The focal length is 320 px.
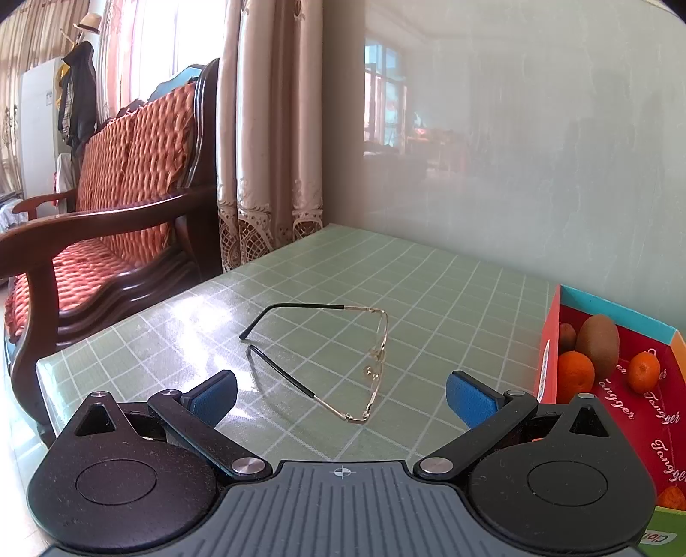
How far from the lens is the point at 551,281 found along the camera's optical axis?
0.401m

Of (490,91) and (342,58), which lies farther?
(342,58)

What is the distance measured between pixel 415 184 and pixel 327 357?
386 millimetres

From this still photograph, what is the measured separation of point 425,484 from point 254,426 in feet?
0.539

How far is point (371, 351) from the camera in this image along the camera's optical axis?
0.267 m

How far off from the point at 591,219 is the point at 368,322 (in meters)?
0.383

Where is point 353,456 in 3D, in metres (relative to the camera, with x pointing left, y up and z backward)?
(-0.006, -0.097, -0.177)

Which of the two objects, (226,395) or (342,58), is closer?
(226,395)

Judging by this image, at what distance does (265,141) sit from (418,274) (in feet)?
1.183

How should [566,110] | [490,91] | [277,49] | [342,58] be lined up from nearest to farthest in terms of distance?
1. [566,110]
2. [490,91]
3. [277,49]
4. [342,58]

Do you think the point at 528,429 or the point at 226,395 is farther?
the point at 226,395

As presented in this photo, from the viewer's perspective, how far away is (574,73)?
0.949 ft

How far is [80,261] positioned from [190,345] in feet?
3.121

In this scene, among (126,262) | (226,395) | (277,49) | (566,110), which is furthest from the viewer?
(126,262)

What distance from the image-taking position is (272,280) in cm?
38.0

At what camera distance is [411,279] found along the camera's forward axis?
0.394m

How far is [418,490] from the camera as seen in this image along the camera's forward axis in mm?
53

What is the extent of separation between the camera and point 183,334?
274 mm

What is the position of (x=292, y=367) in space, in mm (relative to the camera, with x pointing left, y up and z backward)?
(40, -56, -247)

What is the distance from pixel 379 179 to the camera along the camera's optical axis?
1.833 ft

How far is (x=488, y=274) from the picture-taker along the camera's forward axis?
415 mm

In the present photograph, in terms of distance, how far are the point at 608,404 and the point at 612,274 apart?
0.957 feet

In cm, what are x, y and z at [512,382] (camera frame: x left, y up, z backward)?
(-14.1, -7.1, -23.3)
